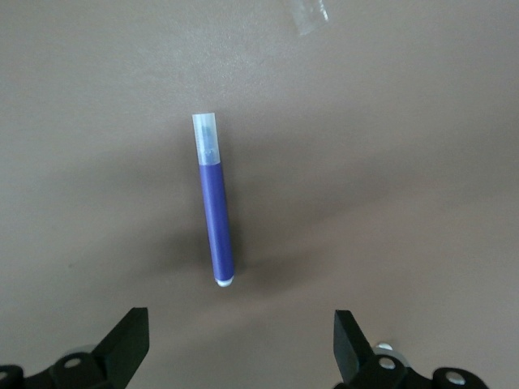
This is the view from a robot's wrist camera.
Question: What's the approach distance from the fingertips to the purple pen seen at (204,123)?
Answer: 61 millimetres.

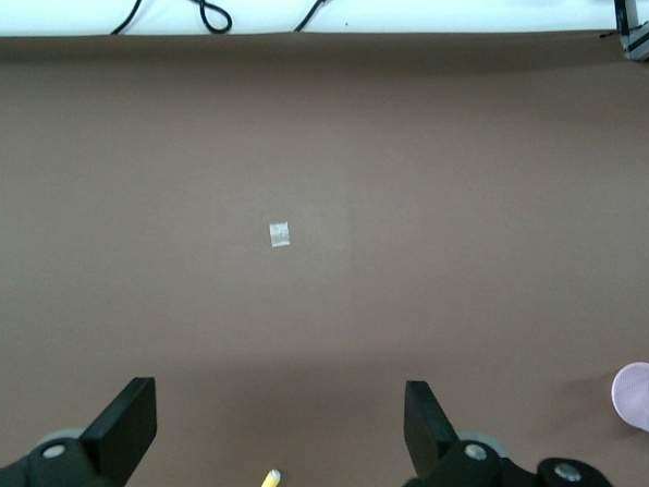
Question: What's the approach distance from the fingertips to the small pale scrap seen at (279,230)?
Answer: 394 millimetres.

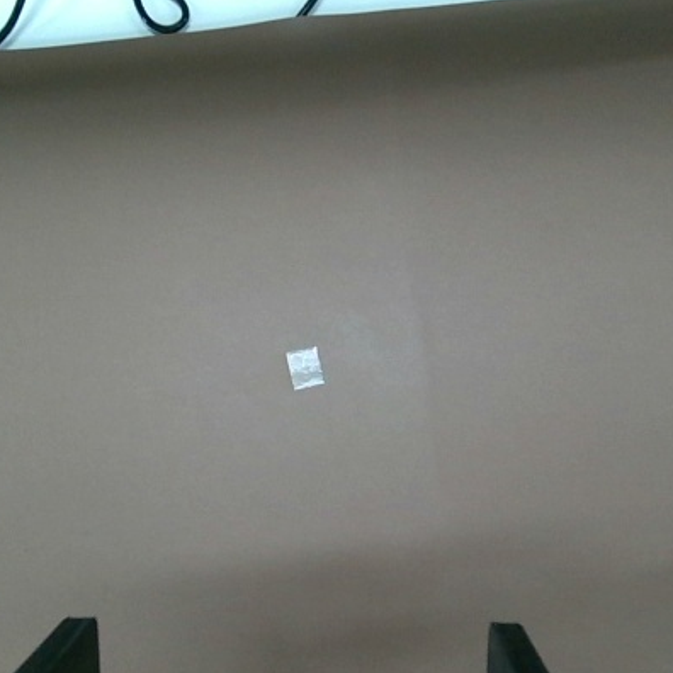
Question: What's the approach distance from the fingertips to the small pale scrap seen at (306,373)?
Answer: 347 millimetres.

